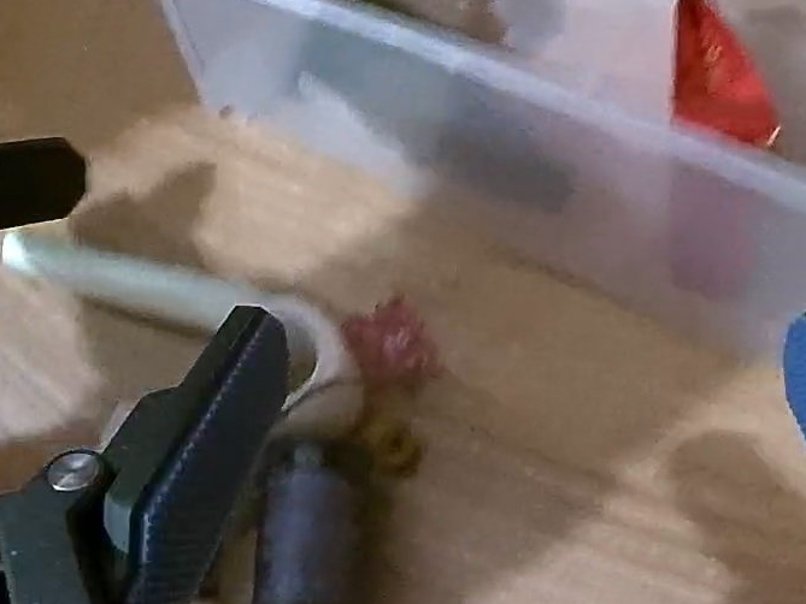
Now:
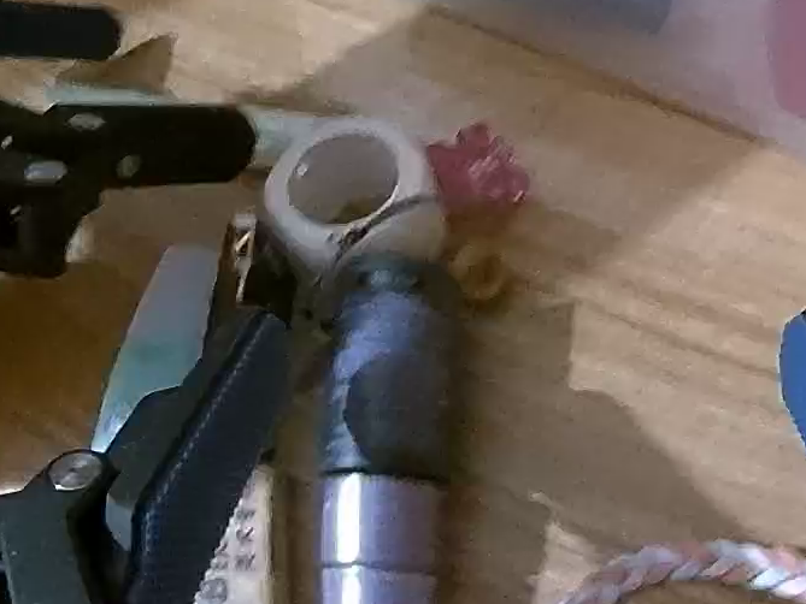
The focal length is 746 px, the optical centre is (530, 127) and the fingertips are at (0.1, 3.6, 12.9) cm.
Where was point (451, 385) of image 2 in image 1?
[364, 544]
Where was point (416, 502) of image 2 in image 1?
out of view
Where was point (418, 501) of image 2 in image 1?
out of view
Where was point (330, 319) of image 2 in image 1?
[261, 481]
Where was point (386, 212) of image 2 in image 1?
[305, 394]
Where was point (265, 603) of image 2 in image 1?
out of view
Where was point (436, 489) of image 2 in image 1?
out of view
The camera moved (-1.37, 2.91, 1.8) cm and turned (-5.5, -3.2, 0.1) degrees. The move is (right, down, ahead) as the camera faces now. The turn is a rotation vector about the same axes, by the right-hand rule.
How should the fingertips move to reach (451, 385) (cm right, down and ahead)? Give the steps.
Match in image 1: (364, 544)
Lens distortion: too large to triangulate
Estimated depth ~ 13.6 cm
Right of the camera ~ -1.5 cm
Down from the camera ~ 4.9 cm
Offset = (right, down, depth) - fingertips = (-1.5, 4.9, 13.6) - (0.1, 3.6, 12.9) = (-1.6, 1.3, 0.7) cm
Between the fingers? maybe
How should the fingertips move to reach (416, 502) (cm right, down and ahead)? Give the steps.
Match in image 1: out of view, so can't triangulate
Estimated depth ~ 11.8 cm
Right of the camera ~ -2.0 cm
Down from the camera ~ 6.6 cm
Offset = (right, down, depth) - fingertips = (-2.0, 6.6, 11.8) - (0.1, 3.6, 12.9) = (-2.1, 3.0, -1.1) cm
Between the fingers? no
